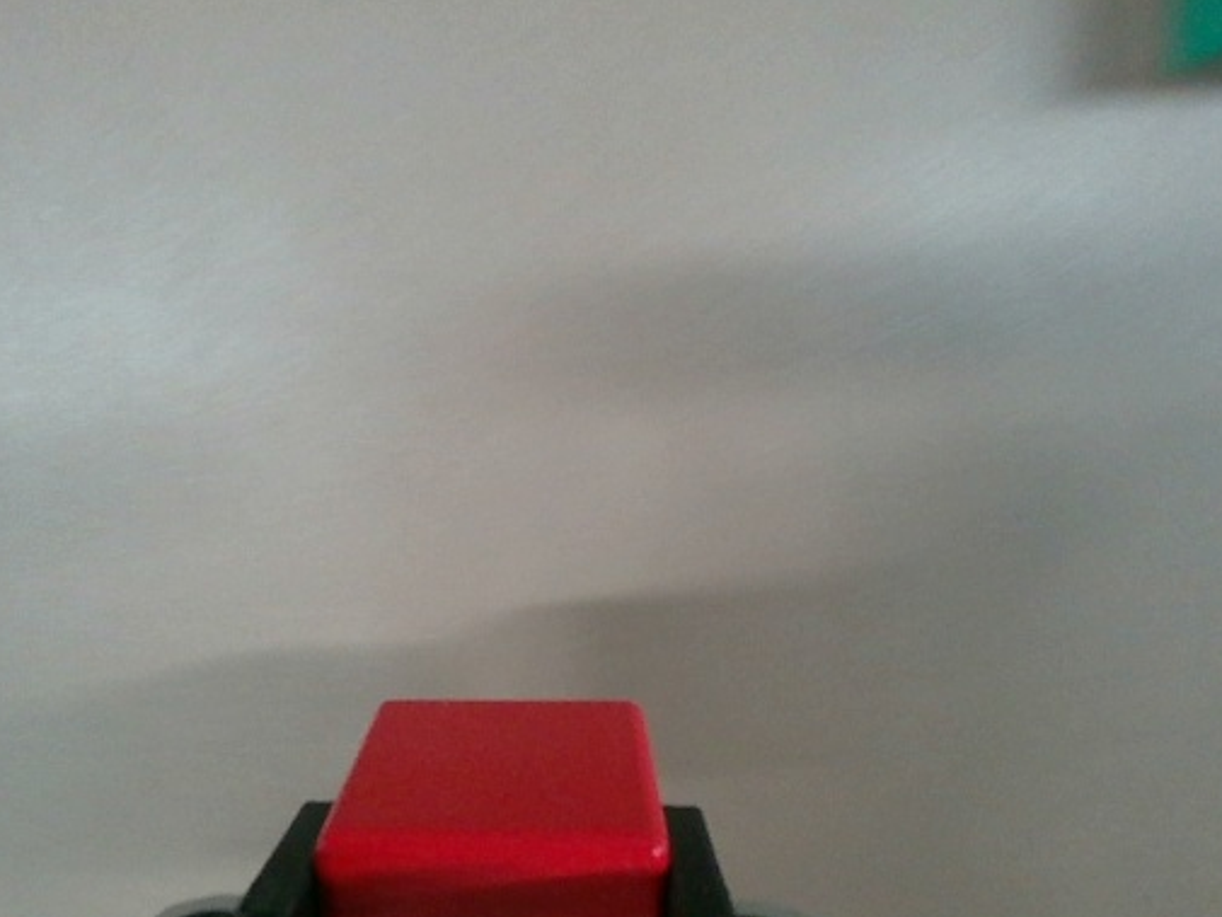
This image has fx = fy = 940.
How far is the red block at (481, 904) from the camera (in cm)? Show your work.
Physical size ~ 4.8 cm
Opposite edges: (323, 904), (661, 904)
Size in the image = 661 - 323 = 338 px
Distance from the camera = focal length * physical size / size in the image = 940 * 4.8 / 338 = 13.3 cm
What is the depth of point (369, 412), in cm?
23.8
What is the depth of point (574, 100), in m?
0.22
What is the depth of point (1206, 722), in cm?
26.2
